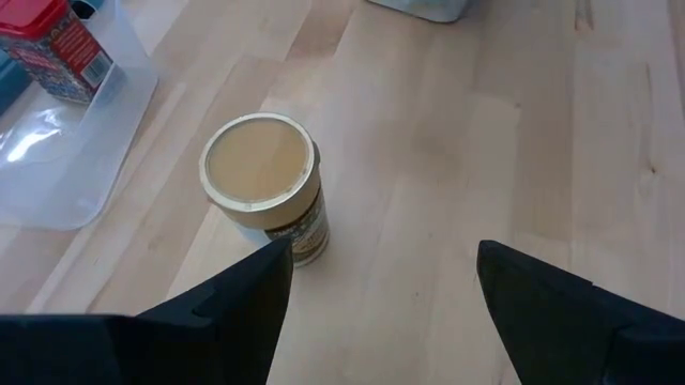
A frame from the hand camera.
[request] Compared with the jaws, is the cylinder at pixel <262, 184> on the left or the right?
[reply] left
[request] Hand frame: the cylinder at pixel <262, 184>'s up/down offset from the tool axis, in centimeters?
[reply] 0.3 centimeters up
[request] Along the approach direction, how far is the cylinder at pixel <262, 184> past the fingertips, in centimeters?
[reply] 6.5 centimeters
